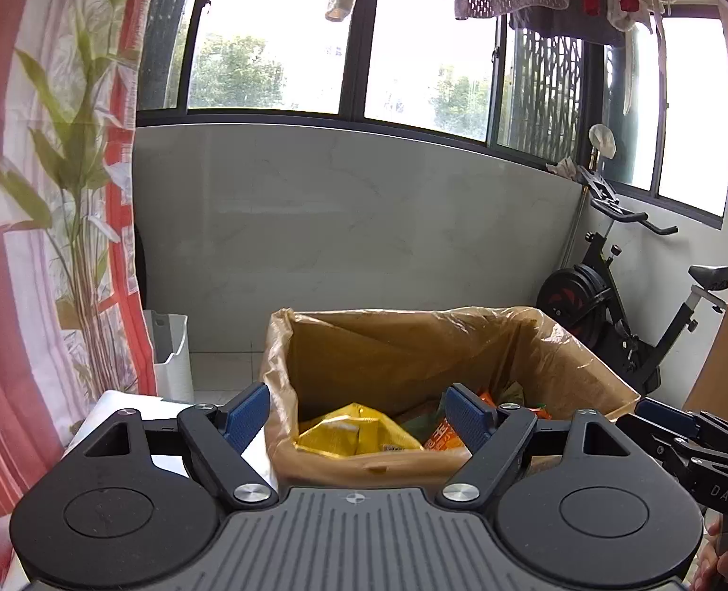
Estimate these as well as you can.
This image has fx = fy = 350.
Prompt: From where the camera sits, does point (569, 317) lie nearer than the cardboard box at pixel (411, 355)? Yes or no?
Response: No.

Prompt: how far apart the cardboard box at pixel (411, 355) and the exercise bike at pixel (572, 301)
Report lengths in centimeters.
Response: 152.6

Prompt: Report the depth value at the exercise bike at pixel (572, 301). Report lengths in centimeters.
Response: 153.9

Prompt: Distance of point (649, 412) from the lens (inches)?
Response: 8.3

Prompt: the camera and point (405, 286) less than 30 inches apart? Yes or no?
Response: No.

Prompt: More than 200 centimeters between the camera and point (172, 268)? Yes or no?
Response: No.

